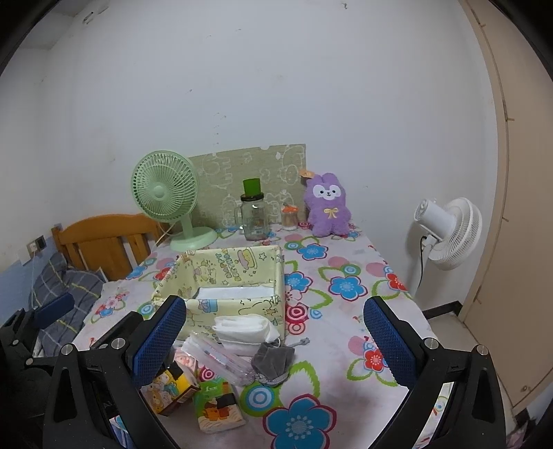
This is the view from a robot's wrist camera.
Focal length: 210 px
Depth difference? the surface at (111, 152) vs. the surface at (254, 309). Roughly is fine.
394 millimetres
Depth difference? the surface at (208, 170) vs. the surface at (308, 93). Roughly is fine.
116 millimetres
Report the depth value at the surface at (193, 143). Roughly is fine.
670 millimetres
